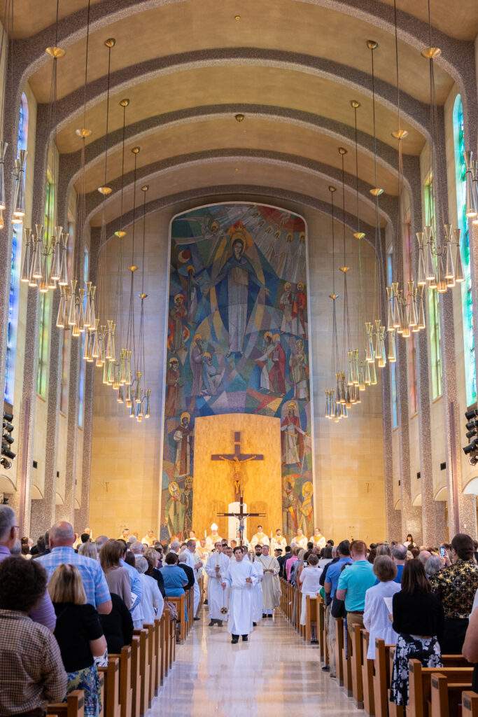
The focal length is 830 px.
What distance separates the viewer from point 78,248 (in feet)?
78.9

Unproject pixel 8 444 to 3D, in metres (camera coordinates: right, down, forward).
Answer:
(-4.35, 1.61, 15.65)

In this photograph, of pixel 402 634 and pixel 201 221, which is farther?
pixel 201 221

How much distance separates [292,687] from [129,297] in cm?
2010

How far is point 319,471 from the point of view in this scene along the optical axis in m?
27.0

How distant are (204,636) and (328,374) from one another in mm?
14384

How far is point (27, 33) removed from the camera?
17.3 meters

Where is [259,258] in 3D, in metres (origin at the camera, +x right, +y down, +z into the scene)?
(0.72, -3.43, 28.61)

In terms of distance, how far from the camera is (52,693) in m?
3.47

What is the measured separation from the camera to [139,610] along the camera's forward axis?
9086mm

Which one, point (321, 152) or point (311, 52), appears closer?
point (311, 52)

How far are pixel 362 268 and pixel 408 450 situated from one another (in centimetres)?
715

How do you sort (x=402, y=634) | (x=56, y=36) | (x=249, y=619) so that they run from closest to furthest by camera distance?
(x=402, y=634) < (x=249, y=619) < (x=56, y=36)

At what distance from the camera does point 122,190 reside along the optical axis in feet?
83.7

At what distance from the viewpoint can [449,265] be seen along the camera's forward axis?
11.2m

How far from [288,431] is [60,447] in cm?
771

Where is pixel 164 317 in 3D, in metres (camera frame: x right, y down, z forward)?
(-2.51, -1.39, 28.14)

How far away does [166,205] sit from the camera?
27984mm

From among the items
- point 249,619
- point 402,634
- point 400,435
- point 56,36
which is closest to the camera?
point 402,634

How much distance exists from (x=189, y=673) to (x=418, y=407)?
42.4 ft

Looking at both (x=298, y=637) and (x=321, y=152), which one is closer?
(x=298, y=637)

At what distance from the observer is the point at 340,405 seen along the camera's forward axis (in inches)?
888

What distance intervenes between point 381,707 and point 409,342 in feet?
57.3
